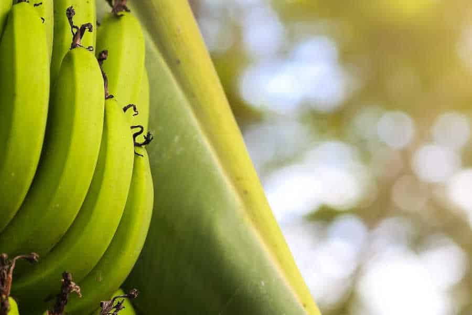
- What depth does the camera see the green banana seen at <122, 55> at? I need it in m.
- 0.688 m
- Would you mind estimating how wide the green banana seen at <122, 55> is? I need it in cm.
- 3.5 cm
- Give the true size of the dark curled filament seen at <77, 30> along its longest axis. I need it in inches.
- 1.2 in
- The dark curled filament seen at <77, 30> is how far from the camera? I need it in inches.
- 24.5 in
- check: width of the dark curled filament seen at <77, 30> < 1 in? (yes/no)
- yes
